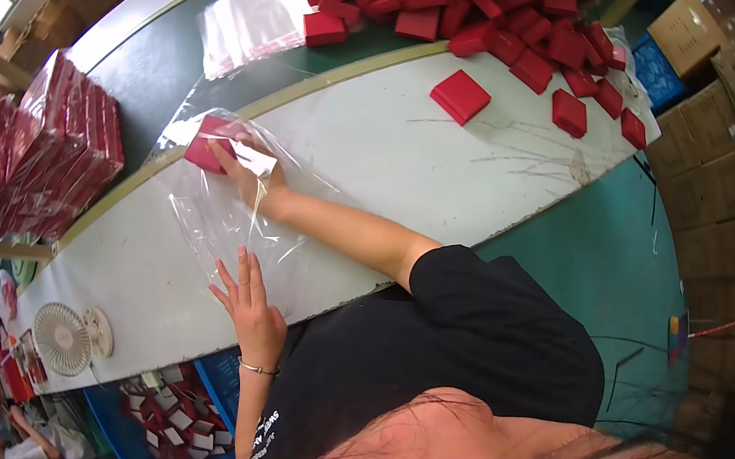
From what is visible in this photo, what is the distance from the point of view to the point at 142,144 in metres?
0.515

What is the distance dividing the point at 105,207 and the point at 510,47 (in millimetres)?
1066

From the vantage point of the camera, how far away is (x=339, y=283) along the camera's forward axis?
1.548 ft

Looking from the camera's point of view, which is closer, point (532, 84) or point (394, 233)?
point (394, 233)

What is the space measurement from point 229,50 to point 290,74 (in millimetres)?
185

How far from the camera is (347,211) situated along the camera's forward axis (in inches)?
16.21

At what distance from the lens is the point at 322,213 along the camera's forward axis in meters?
0.413

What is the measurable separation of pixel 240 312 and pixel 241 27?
669mm

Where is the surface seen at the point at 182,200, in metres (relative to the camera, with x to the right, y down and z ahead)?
(-0.335, -0.055, 0.442)

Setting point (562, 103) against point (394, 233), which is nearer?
point (394, 233)

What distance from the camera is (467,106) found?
0.493 metres

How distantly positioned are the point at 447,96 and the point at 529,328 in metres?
0.450

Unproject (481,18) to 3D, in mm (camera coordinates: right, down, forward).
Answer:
(259, -470, 474)

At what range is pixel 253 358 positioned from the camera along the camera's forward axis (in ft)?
1.164

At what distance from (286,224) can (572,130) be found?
64.6 cm

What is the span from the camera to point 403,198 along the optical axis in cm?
50.4

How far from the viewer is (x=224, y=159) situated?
0.421 meters

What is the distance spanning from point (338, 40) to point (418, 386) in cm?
63.8

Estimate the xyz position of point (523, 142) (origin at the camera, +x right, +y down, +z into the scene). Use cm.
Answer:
(33.1, -18.4, 52.5)

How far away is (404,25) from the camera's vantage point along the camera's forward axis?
1.703 feet

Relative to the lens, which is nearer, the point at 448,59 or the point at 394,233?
the point at 394,233
